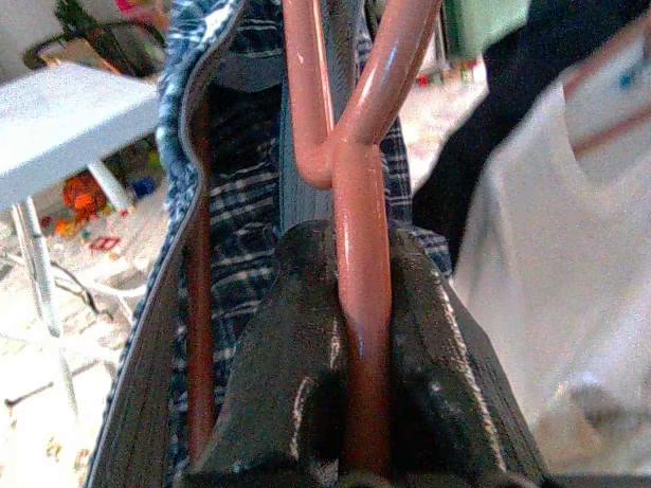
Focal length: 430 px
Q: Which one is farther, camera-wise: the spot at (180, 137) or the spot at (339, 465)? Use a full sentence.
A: Ranking the spot at (180, 137) and the spot at (339, 465) by depth, the farther comes out as the spot at (180, 137).
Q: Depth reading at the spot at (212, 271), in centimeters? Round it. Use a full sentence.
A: From the lens, the spot at (212, 271) is about 15 cm away.
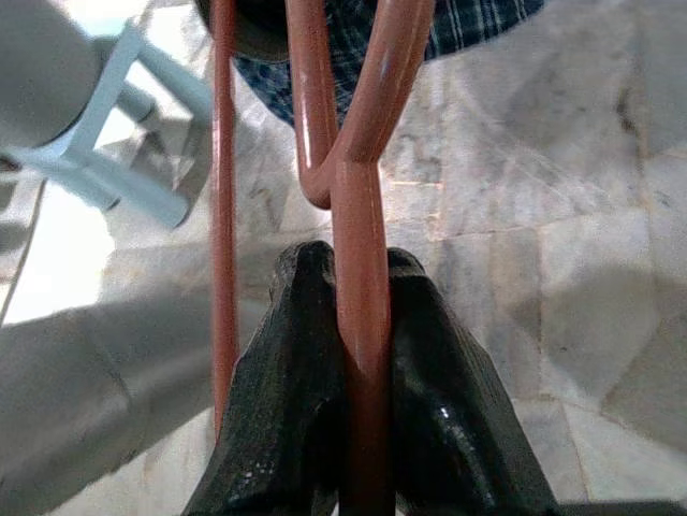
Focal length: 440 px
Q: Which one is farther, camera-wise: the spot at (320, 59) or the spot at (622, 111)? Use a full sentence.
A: Ranking the spot at (320, 59) and the spot at (622, 111) by depth, the farther comes out as the spot at (622, 111).
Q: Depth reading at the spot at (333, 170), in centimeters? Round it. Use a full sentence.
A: From the lens, the spot at (333, 170) is about 7 cm away.
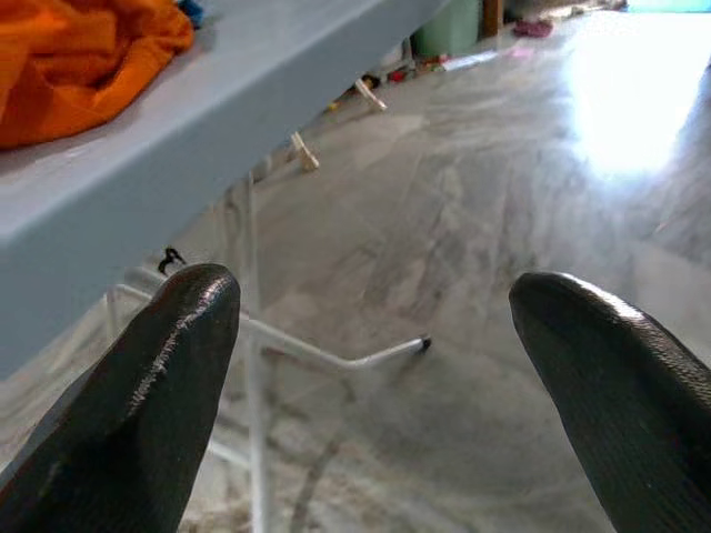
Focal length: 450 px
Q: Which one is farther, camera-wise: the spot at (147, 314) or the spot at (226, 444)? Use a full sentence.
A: Ranking the spot at (147, 314) and the spot at (226, 444) by depth, the farther comes out as the spot at (226, 444).
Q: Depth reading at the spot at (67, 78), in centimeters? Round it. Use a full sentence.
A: From the lens, the spot at (67, 78) is about 24 cm away.
